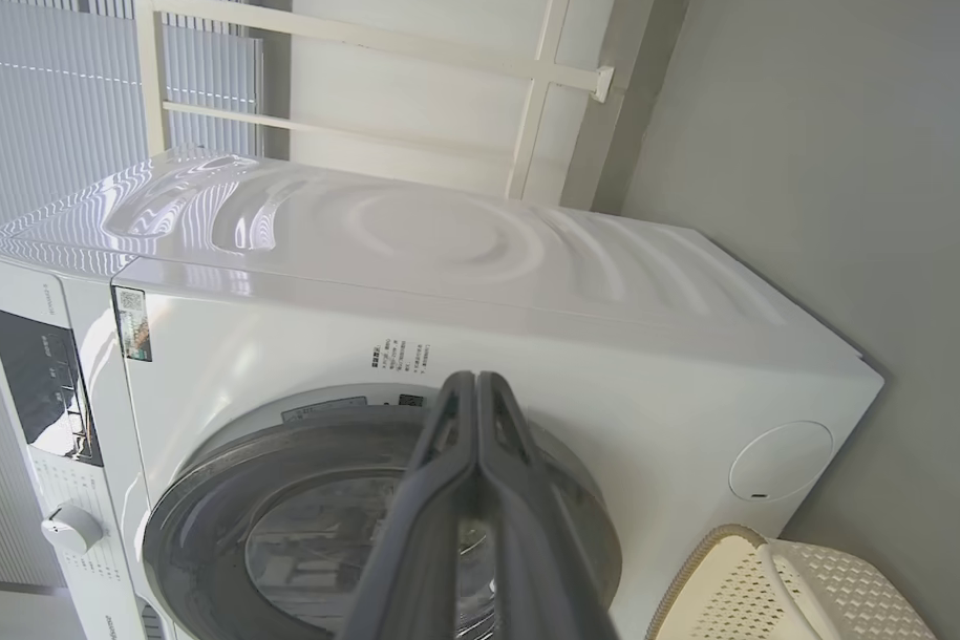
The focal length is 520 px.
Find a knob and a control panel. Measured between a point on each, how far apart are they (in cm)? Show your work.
Knob: at (71, 528), depth ≈ 50.4 cm
Control panel: at (41, 386), depth ≈ 43.9 cm
Gap in the image plane ≈ 14.9 cm
Depth gap = 50.4 − 43.9 = 6.5 cm
Straight-line distance = √(gap in the image plane² + depth gap²) = √(14.9² + 6.5²) = 16.3 cm
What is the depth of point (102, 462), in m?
0.473
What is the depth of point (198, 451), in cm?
45.6
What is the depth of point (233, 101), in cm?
115.7
